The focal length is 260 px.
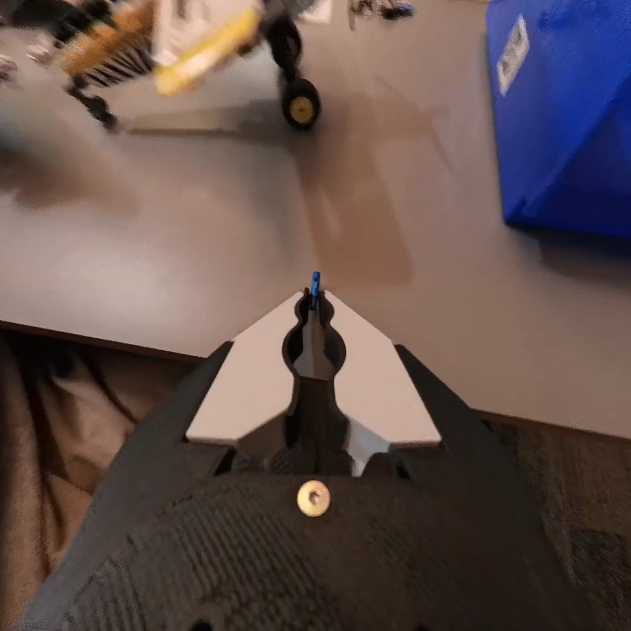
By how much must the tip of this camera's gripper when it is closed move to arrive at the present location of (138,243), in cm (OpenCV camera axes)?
(-12.0, -3.5, 2.7)

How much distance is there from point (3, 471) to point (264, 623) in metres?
0.236

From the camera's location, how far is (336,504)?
49 mm

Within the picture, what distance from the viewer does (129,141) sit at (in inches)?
8.57

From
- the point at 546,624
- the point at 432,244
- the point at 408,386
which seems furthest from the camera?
the point at 432,244

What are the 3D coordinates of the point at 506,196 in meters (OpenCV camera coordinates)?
(0.132, -0.082, 0.183)

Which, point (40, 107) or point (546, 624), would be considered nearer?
point (546, 624)

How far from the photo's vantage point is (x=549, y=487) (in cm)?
72.1

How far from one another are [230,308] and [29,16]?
0.440 meters

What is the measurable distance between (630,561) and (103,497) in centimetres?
117.3

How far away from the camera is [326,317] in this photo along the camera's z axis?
12.5cm

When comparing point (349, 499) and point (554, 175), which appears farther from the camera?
point (554, 175)

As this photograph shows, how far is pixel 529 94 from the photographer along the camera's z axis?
0.168 meters

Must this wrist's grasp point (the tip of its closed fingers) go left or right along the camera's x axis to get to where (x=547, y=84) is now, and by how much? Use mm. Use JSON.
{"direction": "right", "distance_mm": 132}

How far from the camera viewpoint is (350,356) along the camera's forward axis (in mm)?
89

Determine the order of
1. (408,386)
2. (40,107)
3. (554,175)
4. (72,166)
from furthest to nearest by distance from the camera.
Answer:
(40,107) → (72,166) → (554,175) → (408,386)

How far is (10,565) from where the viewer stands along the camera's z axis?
152 mm

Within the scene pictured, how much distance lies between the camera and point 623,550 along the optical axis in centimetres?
66.6

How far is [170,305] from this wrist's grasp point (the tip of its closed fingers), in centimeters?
9.0

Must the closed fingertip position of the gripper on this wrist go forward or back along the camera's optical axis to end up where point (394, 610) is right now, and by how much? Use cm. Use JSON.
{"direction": "back", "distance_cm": 11.5}

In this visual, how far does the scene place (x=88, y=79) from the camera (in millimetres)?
200

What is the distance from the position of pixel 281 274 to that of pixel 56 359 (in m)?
0.212

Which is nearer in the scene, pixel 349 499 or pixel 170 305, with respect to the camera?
pixel 349 499

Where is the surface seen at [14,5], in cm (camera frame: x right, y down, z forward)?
(-33.0, -34.0, 29.1)

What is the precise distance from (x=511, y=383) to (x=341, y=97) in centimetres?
26.5

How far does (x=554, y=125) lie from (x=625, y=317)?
11.8 cm

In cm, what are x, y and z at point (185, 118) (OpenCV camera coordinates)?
(-11.2, -17.0, 22.9)
